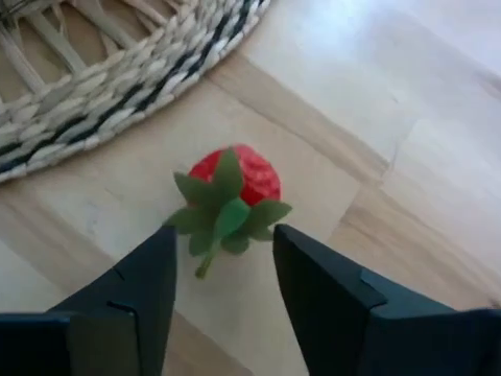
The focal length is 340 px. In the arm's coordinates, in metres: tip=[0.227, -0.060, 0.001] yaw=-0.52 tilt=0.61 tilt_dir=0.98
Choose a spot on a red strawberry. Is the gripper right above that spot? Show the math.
Red strawberry: pixel (260, 175)
Going straight down, the gripper lands at: (235, 246)
Error right in the image: about 0.006 m
Error up in the image: about 0.021 m
Image right, in the arm's axes = (cos(yaw), sin(yaw)) = (cos(-0.52), sin(-0.52)) = (0.868, -0.497)
Image up, in the arm's axes = (-sin(yaw), cos(yaw)) = (0.497, 0.868)
Move = error right * image right + error up * image up = 0.006 * (0.868, -0.497) + 0.021 * (0.497, 0.868) = (0.016, 0.015) m
Target = tip + move = (0.227, -0.060) + (0.016, 0.015) = (0.243, -0.045) m
Length of the move = sqrt(0.016^2 + 0.015^2) = 0.022 m
Lined up (within 0.02 m)? 0.022 >= 0.02, so no
